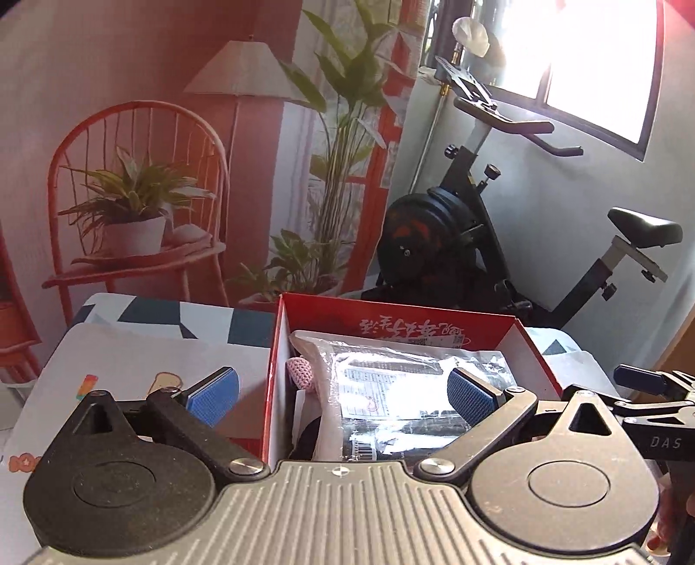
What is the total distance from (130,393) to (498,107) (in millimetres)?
1483

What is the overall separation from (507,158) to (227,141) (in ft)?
3.54

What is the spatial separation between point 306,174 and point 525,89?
3.747 feet

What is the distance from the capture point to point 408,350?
326 mm

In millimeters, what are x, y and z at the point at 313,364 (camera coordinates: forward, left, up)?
(291, 26, -65)

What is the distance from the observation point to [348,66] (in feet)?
2.13

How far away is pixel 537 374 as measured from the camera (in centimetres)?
32.8

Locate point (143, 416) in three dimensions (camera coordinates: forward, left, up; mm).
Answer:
(82, 62, -38)

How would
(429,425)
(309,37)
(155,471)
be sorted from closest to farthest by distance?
1. (155,471)
2. (429,425)
3. (309,37)

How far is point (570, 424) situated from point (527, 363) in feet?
1.09

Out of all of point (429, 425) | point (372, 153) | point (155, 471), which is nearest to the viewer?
point (155, 471)

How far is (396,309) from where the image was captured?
371mm

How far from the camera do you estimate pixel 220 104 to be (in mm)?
553

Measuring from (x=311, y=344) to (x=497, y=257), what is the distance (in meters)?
0.90

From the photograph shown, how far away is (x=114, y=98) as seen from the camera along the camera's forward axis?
1.348 feet

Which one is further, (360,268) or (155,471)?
(360,268)

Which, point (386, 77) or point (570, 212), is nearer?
point (386, 77)

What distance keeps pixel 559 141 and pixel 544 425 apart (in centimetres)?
126.5

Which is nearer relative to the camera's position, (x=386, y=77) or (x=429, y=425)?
(x=429, y=425)

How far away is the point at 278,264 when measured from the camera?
0.88 m

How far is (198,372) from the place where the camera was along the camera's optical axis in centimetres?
39.5

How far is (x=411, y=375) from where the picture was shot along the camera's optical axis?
295mm

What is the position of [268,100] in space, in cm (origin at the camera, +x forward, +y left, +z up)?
(60.5, 15.8, 42.0)
